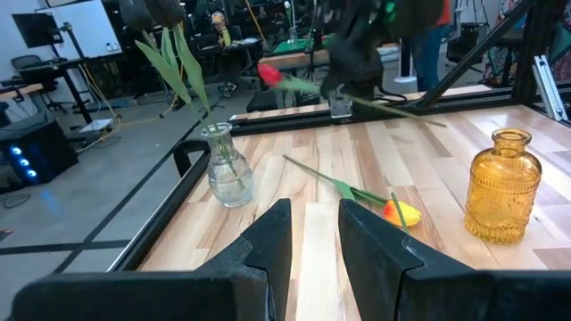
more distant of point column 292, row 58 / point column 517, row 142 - Point column 292, row 58.
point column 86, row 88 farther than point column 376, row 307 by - 14.6 feet.
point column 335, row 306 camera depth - 1.0 feet.
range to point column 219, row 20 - 12.2 feet.
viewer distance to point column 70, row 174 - 9.6 feet.
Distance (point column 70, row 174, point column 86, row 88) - 7.4 feet.
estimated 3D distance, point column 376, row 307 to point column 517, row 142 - 1.0 feet.
